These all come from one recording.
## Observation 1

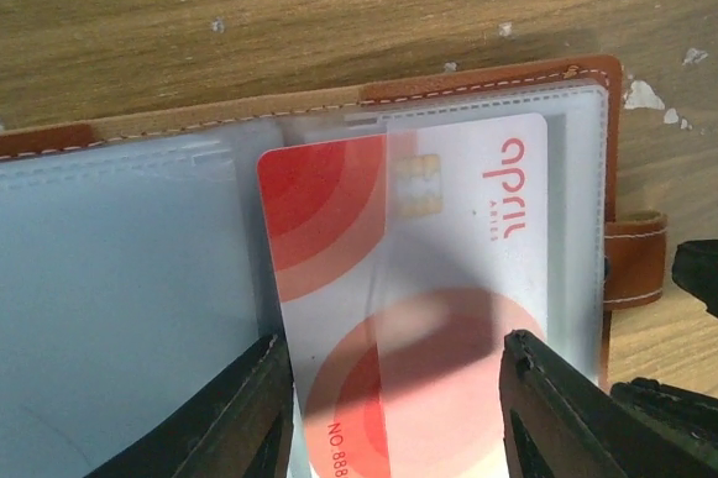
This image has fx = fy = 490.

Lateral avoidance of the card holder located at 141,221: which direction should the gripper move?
Right
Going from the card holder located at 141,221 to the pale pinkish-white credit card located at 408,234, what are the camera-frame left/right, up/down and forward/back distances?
Right: 0.044 m, down: 0.003 m, forward: 0.011 m
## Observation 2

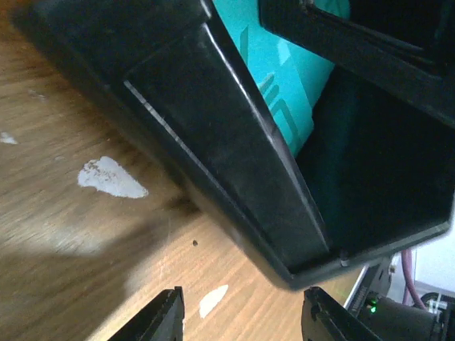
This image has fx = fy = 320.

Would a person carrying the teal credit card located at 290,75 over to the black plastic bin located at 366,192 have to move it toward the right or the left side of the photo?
Right
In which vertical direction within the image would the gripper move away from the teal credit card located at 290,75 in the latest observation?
Down
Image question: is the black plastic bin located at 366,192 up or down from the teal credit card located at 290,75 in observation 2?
Down
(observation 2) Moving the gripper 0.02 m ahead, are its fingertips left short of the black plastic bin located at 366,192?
Yes
